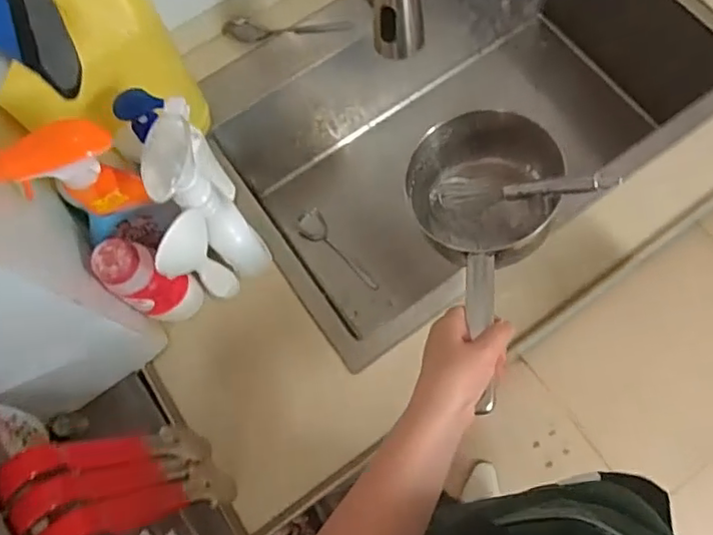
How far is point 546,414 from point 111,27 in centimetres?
126.8

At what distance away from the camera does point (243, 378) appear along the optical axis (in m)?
0.659

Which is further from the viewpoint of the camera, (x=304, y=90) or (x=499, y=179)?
(x=304, y=90)

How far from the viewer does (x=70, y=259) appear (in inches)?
22.39

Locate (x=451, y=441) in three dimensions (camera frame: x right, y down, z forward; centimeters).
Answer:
(7.3, 13.3, 44.3)

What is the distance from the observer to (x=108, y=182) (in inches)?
21.32

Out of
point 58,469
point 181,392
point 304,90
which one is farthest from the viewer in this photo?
point 304,90

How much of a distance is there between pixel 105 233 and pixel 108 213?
3.7cm

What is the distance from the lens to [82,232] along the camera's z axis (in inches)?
24.50

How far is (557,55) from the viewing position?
100.9 cm

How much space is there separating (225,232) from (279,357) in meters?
0.154

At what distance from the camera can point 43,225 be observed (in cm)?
53.3

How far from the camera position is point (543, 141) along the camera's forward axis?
0.574 m

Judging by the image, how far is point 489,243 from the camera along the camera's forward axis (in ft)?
2.115

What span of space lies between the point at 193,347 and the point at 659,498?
2.568 feet

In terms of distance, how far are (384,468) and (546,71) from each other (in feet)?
2.809

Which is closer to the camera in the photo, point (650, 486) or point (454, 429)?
point (454, 429)

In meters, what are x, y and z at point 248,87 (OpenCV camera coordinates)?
(-0.157, -0.264, 0.859)

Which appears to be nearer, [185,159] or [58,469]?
[58,469]

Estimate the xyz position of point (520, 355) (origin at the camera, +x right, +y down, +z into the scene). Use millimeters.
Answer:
(424, 227, 1489)

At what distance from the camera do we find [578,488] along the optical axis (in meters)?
0.845

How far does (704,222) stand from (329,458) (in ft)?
4.520

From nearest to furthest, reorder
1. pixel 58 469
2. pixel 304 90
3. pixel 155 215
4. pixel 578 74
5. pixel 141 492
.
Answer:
pixel 58 469
pixel 141 492
pixel 155 215
pixel 304 90
pixel 578 74
